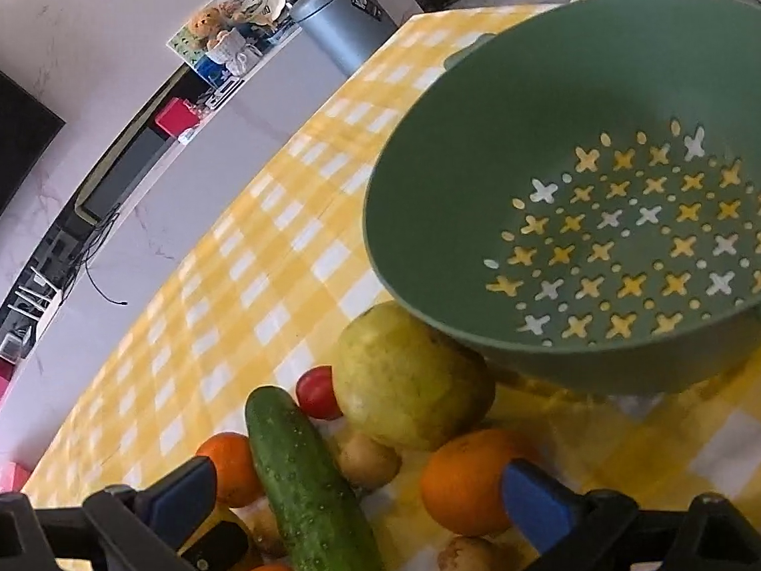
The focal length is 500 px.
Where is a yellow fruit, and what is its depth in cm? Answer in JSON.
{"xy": [409, 388], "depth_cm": 18.0}
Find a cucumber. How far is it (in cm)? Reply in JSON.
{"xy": [332, 547], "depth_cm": 18.1}
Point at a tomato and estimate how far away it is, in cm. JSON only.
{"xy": [317, 400], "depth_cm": 25.2}
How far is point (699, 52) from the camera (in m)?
0.157
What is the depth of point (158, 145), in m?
1.645
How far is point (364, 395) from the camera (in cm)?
18.9
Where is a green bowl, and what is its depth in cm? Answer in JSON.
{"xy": [617, 198], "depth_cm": 21.4}
